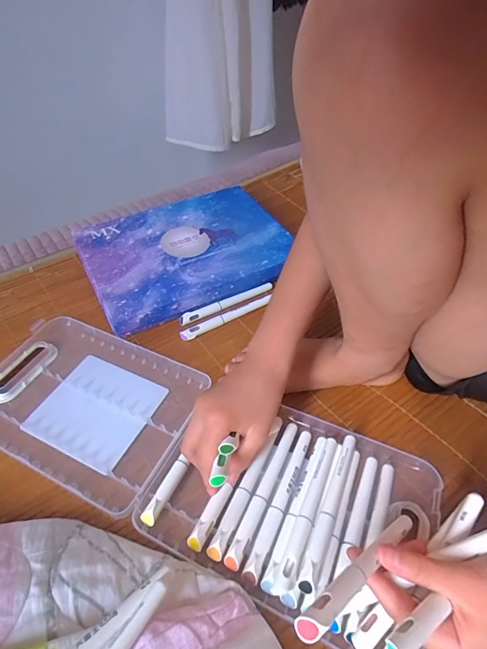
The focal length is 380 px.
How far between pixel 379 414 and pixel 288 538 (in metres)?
0.164

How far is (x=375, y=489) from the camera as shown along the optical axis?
319mm

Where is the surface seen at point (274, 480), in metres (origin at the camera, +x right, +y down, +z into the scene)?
(0.026, 0.133, 0.321)

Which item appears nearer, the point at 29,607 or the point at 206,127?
the point at 29,607

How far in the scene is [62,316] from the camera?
1.456ft

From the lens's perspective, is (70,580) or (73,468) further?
(73,468)

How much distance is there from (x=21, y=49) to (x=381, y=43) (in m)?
0.541

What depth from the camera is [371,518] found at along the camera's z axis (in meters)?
0.302

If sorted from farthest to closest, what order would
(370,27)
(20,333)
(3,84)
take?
1. (3,84)
2. (20,333)
3. (370,27)

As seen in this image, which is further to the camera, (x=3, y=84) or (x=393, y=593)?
(x=3, y=84)

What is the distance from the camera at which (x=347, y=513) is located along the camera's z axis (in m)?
0.303

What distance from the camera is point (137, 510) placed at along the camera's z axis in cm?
29.6

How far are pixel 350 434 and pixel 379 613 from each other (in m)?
0.134

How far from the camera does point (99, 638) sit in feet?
0.676

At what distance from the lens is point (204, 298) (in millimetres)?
463

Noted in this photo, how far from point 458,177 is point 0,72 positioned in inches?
22.81

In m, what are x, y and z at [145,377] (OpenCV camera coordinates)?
(-0.108, 0.058, 0.408)

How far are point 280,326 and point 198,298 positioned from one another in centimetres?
17.1

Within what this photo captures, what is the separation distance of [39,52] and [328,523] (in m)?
0.640

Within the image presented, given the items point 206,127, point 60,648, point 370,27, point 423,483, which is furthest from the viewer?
point 206,127

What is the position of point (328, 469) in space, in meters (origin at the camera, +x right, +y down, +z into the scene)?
(0.070, 0.121, 0.319)

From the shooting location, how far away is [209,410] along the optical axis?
0.283m

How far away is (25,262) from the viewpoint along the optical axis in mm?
525
